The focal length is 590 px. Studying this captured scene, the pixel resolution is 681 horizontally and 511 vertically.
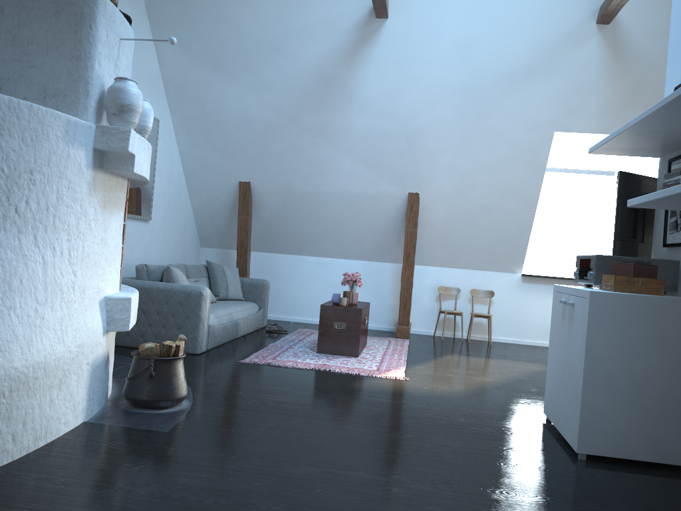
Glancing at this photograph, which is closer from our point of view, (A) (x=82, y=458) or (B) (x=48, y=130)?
(A) (x=82, y=458)

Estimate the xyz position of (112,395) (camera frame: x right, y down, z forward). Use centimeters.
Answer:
(-145, 89, 374)

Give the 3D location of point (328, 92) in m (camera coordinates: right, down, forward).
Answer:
(-0.13, -1.87, 6.76)

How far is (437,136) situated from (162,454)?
5.14 metres

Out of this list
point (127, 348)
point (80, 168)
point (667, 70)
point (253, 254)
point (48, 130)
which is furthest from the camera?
point (253, 254)

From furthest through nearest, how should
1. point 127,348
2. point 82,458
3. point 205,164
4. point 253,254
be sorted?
point 253,254
point 205,164
point 127,348
point 82,458

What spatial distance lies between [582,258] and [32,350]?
3223 millimetres

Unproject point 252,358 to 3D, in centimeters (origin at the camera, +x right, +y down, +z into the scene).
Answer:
(-79, 93, 531)

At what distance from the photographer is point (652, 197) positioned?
9.27ft

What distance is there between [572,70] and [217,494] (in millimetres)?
5602

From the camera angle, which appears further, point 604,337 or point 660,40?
point 660,40

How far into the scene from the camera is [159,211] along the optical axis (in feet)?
23.6

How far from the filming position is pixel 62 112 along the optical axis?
316cm

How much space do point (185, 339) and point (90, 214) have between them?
0.98m

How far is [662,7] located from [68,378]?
601cm

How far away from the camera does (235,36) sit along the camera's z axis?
21.4ft

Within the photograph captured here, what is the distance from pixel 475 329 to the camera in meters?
8.10

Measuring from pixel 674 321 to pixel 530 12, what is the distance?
12.8ft

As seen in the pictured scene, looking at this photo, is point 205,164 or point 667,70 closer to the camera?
point 667,70

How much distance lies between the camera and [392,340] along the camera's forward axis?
7.25 meters

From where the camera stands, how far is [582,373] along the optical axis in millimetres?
3211

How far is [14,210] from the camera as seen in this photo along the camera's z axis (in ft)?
8.92

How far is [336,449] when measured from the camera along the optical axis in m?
3.04
